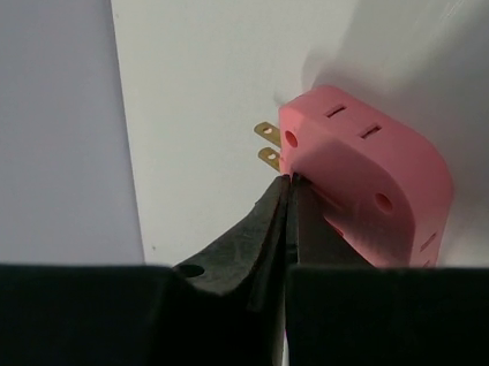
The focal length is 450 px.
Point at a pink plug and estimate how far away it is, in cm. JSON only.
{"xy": [382, 180], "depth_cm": 11.2}
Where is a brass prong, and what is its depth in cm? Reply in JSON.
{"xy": [266, 130], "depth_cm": 17.8}
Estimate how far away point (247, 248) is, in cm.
8.8
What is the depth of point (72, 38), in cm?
25.9
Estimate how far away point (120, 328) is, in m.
0.031
